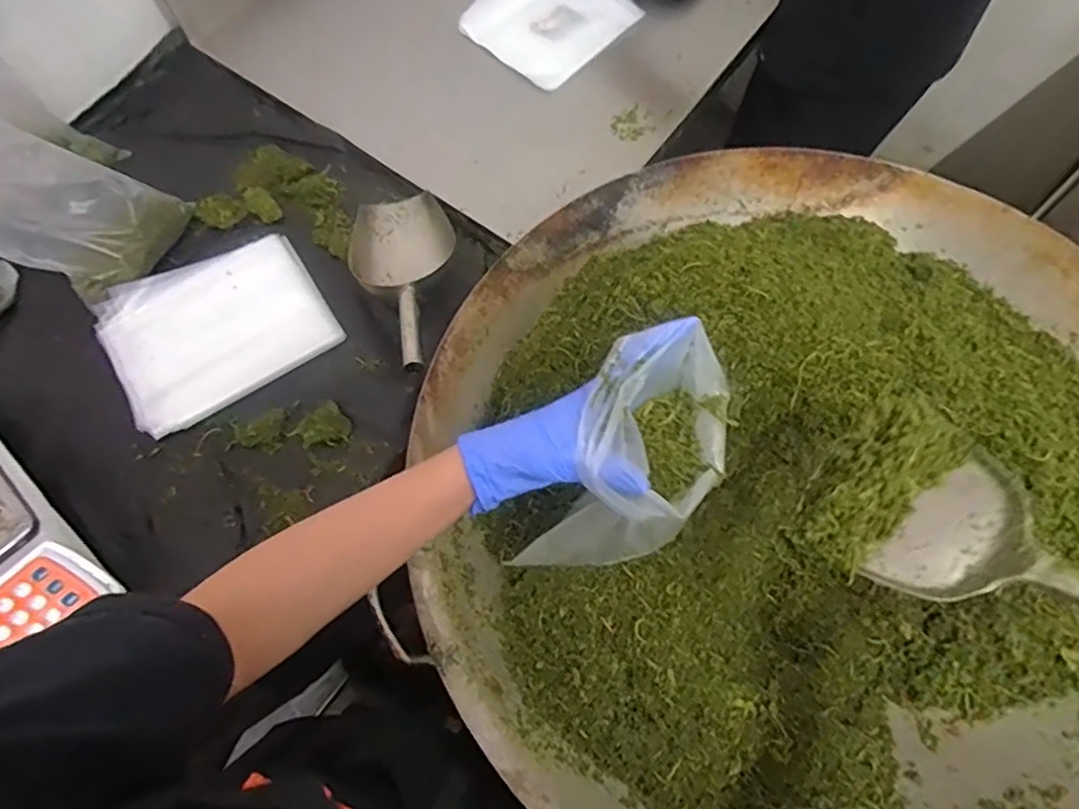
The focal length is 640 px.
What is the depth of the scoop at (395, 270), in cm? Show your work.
Edges: (444, 210), (403, 363)
True size ≈ 18.6 cm
Size in the image = √((444 − 403)² + (363 − 210)²) = 158 px
Depth = focal length × true size ÷ size in the image = 640 × 18.6 ÷ 158 = 75.3 cm
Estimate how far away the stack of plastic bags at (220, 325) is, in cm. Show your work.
Edges: (115, 373), (316, 285)
True size ≈ 26.0 cm
Size in the image = √((316 − 115)² + (373 − 285)²) = 219 px
Depth = focal length × true size ÷ size in the image = 640 × 26.0 ÷ 219 = 76.0 cm
